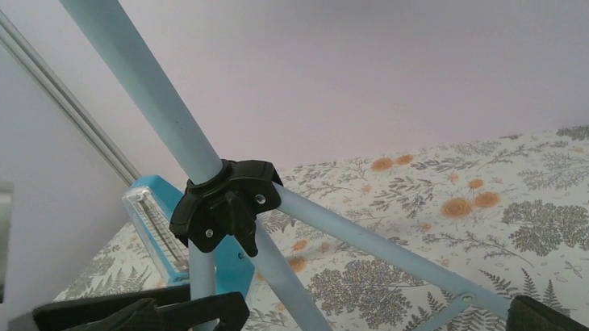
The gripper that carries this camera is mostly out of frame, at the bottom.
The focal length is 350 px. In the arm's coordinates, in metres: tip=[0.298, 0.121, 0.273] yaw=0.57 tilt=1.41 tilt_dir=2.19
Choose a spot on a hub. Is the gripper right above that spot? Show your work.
Hub: pixel (225, 202)
Going straight down, the gripper lands: below the picture
Offset right in the picture ≈ -0.063 m
Offset up in the picture ≈ 0.087 m
Picture right, in the arm's axes = (cos(yaw), sin(yaw)) = (cos(0.57), sin(0.57)) = (0.842, 0.540)
Picture up, in the arm's axes = (-sin(yaw), cos(yaw)) = (-0.540, 0.842)
Move = offset right × picture right + offset up × picture up = -0.063 × (0.842, 0.540) + 0.087 × (-0.540, 0.842) = (-0.100, 0.039) m
Target = tip + move = (0.298, 0.121) + (-0.100, 0.039) = (0.198, 0.160) m
Length of the move = √((-0.100)² + 0.039²) = 0.107 m
Lined up (within 0.02 m)? 0.107 ≥ 0.02, so no
